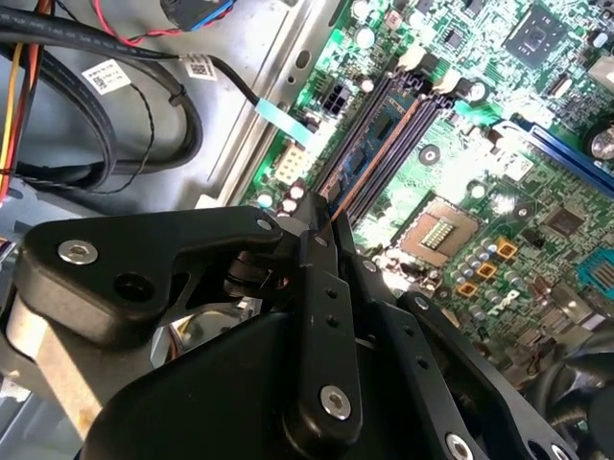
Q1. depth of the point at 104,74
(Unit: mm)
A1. 189 millimetres

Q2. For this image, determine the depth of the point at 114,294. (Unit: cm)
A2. 6.4 centimetres

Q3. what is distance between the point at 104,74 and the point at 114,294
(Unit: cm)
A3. 16.8 centimetres

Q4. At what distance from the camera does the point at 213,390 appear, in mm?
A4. 62 millimetres

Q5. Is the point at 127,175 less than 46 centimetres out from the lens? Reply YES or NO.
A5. YES

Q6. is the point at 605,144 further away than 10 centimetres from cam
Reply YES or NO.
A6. YES

